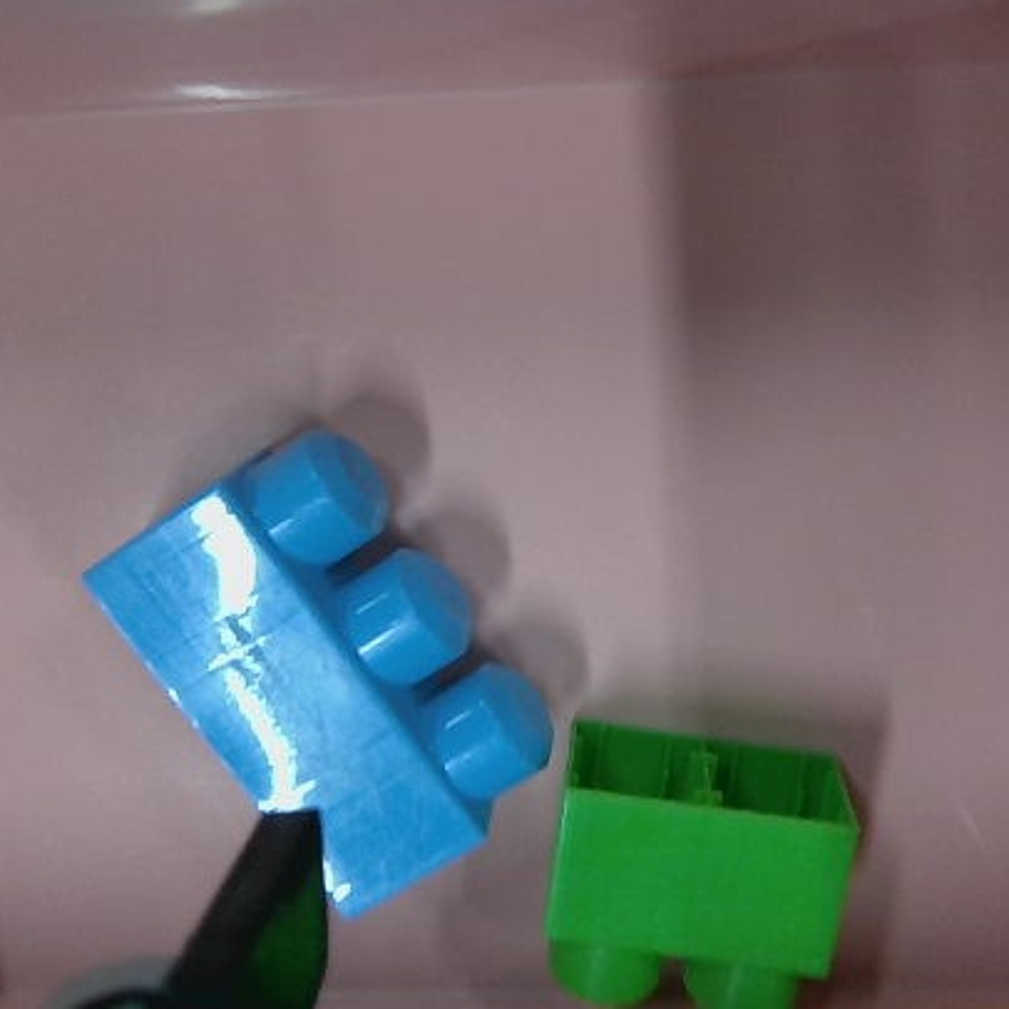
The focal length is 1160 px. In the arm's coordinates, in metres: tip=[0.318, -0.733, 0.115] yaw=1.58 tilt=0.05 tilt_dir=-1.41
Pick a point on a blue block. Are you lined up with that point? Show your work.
Blue block: pixel (306, 659)
Spot straight below the gripper: (659, 601)
Gap right in the image ≈ -0.075 m
Gap up in the image ≈ -0.002 m
Image right, in the arm's axes = (cos(yaw), sin(yaw)) = (cos(1.58), sin(1.58)) = (-0.009, 1.000)
Image up, in the arm's axes = (-sin(yaw), cos(yaw)) = (-1.000, -0.009)
Move = gap right · image right + gap up · image up = -0.075 · (-0.009, 1.000) + (-0.002) · (-1.000, -0.009) = (0.003, -0.075) m
Target = tip + move = (0.318, -0.733) + (0.003, -0.075) = (0.321, -0.808) m
Length of the move = √(0.003² + (-0.075)²) = 0.075 m
Lined up (within 0.02 m)? 0.075 ≥ 0.02, so no
